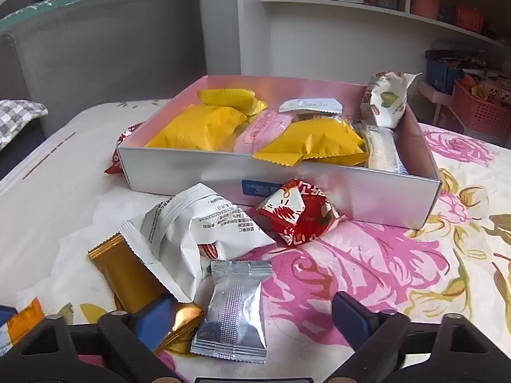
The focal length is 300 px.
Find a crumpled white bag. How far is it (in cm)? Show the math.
Location: (190, 234)
Edge pixels: (148, 269), (237, 206)
Span in pixels = √((237 - 148)² + (269 - 206)²) = 109 px
Real span ≈ 6.1 cm
Distance = focal length · real span / span in pixels = 300 · 6.1 / 109 = 16.8 cm
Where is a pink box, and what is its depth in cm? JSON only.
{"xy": [190, 172], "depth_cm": 22.3}
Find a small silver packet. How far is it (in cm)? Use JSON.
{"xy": [232, 315], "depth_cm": 14.8}
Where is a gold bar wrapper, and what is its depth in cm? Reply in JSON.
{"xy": [132, 275], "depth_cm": 17.7}
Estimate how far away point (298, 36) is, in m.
0.998
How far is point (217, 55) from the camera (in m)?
1.067
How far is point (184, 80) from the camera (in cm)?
93.3
